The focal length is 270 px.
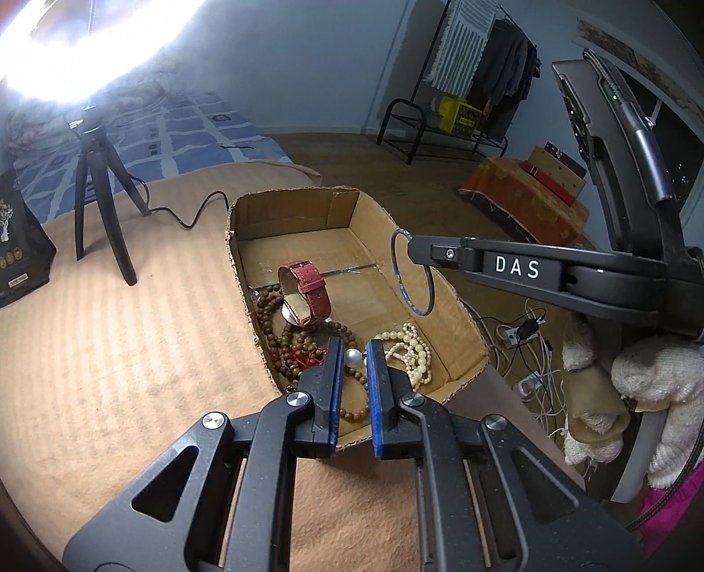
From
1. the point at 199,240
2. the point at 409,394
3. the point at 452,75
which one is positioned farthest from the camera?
the point at 452,75

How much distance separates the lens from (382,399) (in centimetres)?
7.9

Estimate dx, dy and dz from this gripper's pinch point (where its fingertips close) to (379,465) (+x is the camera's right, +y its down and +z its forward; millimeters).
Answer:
(23, 119, 52)

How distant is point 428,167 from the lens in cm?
168.3

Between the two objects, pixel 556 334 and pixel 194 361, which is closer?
pixel 194 361

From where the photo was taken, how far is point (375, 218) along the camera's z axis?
32.8 centimetres

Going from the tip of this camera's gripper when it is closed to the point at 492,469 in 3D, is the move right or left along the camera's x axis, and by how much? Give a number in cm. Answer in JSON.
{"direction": "right", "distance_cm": 3.4}

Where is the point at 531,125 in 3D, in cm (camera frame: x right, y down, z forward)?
(178.7, -151.9, 195.9)

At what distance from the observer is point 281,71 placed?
47.45 inches

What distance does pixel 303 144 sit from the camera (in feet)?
4.777

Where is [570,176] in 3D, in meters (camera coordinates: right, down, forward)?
(1.320, -0.611, 1.163)

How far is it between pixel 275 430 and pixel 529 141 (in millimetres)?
3032

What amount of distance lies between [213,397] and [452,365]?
224 millimetres

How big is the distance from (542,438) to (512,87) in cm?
228.4

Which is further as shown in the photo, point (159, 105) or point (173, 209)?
point (159, 105)

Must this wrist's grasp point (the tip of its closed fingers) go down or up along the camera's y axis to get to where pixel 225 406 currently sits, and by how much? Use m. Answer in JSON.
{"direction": "down", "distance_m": 0.070}

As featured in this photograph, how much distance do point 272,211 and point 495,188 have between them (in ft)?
4.540

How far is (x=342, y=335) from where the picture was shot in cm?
25.1

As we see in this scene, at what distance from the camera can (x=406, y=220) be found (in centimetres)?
112.7

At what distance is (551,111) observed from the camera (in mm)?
1719

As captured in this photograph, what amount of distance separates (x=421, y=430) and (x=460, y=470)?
20 mm

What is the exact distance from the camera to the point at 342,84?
4.887 ft

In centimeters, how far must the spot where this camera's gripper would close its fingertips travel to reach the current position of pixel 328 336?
12.3

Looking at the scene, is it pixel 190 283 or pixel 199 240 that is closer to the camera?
pixel 190 283

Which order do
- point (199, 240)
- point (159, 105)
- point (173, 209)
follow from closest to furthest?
point (199, 240) → point (173, 209) → point (159, 105)

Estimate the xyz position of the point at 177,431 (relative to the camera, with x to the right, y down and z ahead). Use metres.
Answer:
(-0.139, 0.122, 0.155)

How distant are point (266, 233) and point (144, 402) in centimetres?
23.6
